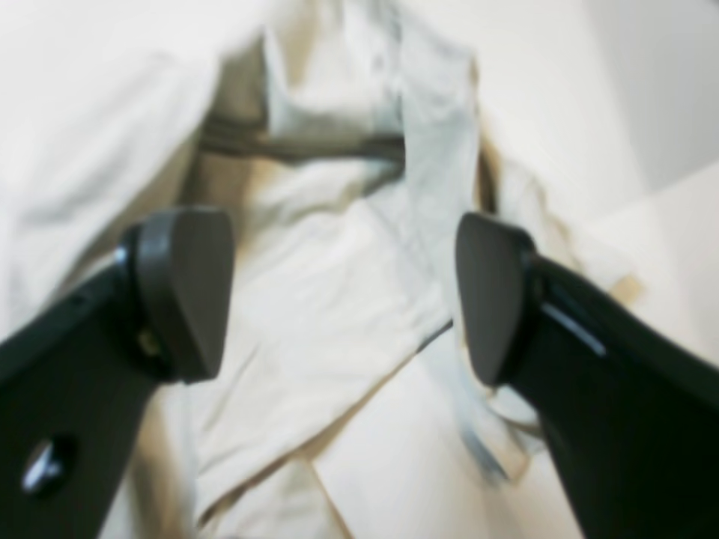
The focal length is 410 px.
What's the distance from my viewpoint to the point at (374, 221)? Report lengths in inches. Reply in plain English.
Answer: Seen from the camera, the point at (374, 221) lies at a depth of 10.6 inches.
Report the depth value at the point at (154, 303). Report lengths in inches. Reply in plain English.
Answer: The image puts the point at (154, 303) at a depth of 2.9 inches.
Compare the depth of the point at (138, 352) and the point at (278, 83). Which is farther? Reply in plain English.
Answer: From the camera's viewpoint, the farther of the point at (138, 352) and the point at (278, 83) is the point at (278, 83).
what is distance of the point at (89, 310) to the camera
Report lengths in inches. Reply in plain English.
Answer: The camera is separated from the point at (89, 310) by 2.6 inches.
